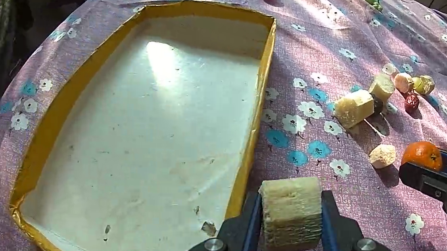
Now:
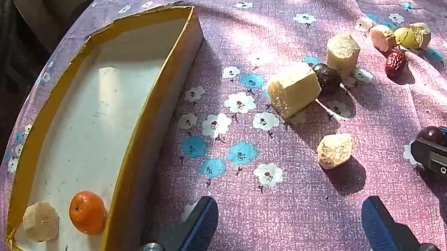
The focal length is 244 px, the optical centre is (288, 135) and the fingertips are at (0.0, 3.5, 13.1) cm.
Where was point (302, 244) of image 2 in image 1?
[367, 219]
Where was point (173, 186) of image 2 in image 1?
[266, 169]
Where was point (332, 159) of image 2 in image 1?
[386, 160]
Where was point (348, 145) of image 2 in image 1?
[394, 153]
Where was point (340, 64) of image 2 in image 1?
[383, 96]
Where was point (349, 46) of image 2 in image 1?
[390, 85]
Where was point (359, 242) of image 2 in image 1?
[399, 220]
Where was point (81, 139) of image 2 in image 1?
[130, 109]
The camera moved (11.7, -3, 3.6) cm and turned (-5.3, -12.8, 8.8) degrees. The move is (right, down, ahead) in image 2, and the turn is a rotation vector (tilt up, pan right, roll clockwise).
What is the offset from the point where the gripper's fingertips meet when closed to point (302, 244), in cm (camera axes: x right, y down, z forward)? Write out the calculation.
Match in image 1: (367, 219)
Lens distortion: large, but it has little effect on this depth
With the camera's turn undone = (367, 219) rotated by (5.3, 12.8, -8.8) degrees = (442, 184)
Disparity in x = 442 - 302 = 140 px
Pixels from centre = 442 - 288 = 154 px
Depth = (focal length * move right - pixels from centre * move ahead) / disparity = (244 * 11.7 - 154 * 3.6) / 140 = (2854.8 - 554.4) / 140 = 2300.4 / 140 = 16.4 cm
Right of the camera ~ 1.0 cm
Down from the camera ~ 7.8 cm
From the fingertips = (right, down, depth) - fingertips = (1.0, 7.8, 16.4) - (0.0, 3.5, 13.1) = (1.0, 4.3, 3.3) cm
Between the fingers? no
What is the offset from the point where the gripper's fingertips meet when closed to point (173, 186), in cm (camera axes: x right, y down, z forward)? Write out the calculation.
Match in image 1: (266, 169)
Lens distortion: too large to triangulate
Depth ~ 17.3 cm
Right of the camera ~ -9.0 cm
Down from the camera ~ 4.0 cm
From the fingertips = (right, down, depth) - fingertips = (-9.0, 4.0, 17.3) - (0.0, 3.5, 13.1) = (-9.0, 0.5, 4.2) cm
Between the fingers? no
